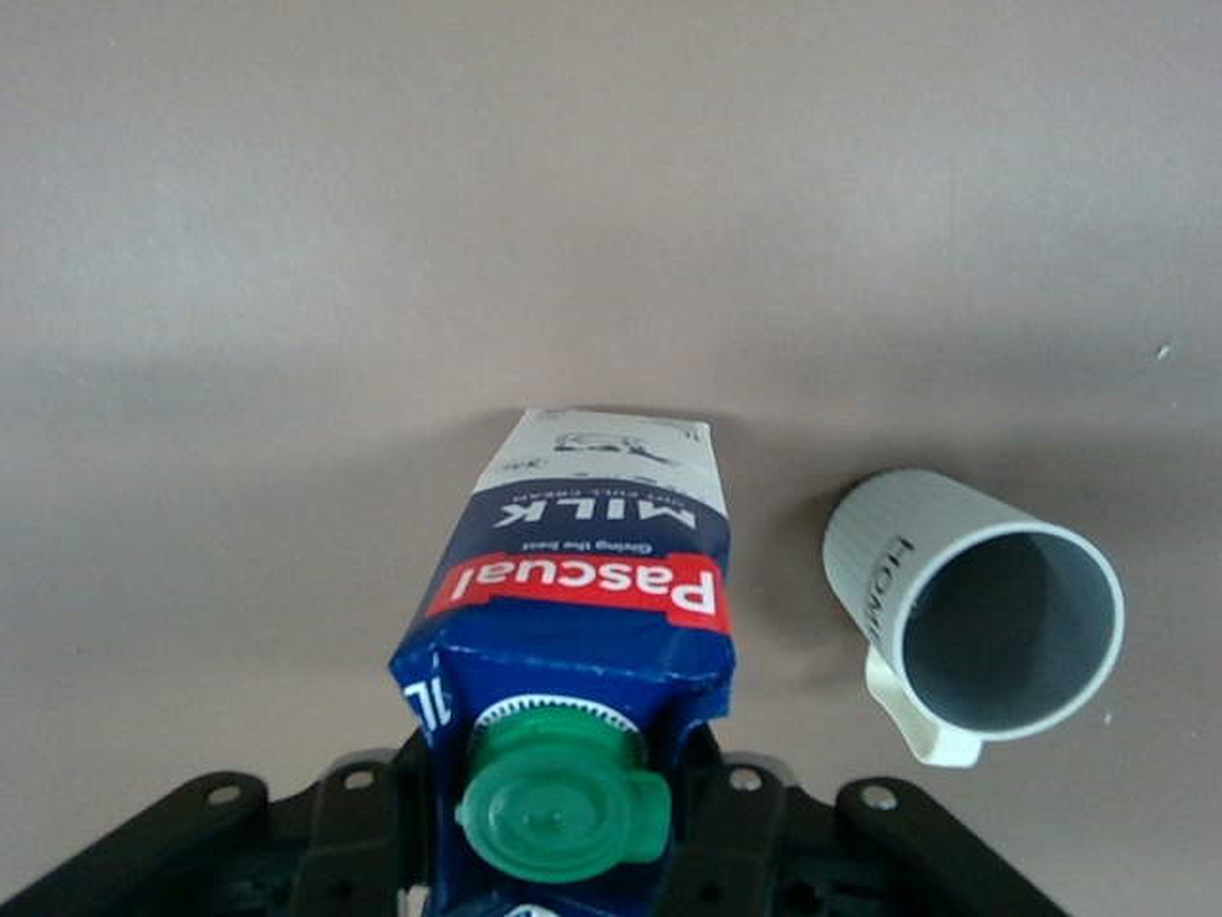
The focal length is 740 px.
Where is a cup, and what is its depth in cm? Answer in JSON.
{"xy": [986, 606], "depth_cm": 32.1}
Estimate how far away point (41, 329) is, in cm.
32.0
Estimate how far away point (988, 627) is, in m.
0.31
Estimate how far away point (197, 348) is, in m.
0.32
